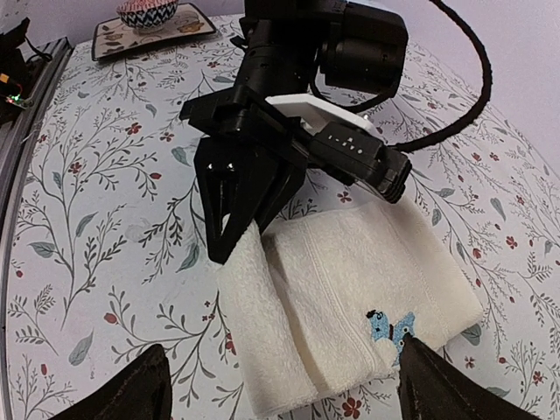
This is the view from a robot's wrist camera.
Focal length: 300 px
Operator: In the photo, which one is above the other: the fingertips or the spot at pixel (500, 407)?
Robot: the fingertips
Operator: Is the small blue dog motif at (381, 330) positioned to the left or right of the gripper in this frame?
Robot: right
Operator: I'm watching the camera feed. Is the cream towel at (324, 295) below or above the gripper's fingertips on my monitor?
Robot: above
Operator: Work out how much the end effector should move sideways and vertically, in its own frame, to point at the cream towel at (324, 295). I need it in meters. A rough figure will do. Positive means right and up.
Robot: (0.03, -0.05)
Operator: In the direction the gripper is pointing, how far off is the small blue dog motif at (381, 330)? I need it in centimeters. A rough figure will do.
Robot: 7
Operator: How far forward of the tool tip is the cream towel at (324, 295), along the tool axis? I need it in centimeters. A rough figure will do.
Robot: 9
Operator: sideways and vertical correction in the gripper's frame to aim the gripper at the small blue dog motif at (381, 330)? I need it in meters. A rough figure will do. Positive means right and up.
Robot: (0.07, -0.06)
